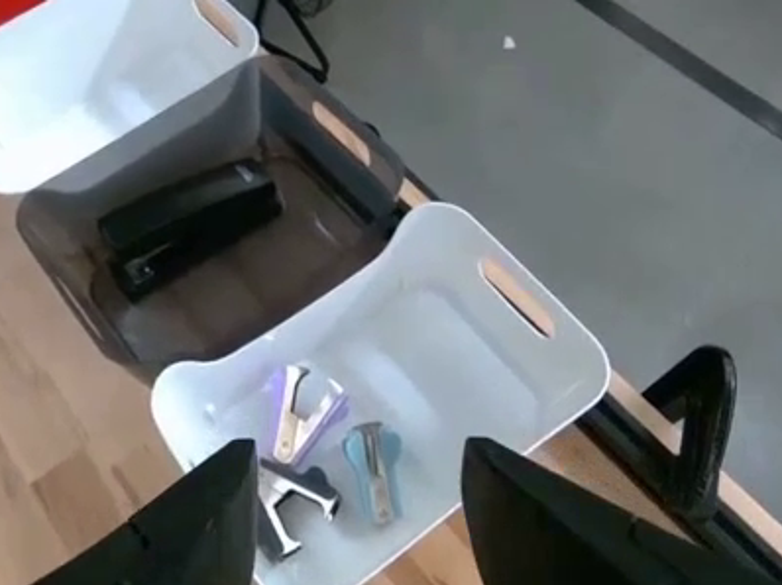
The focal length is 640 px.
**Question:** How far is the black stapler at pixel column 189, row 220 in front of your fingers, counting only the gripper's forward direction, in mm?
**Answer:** 306

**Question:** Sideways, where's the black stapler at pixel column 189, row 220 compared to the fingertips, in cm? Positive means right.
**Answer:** -8.5

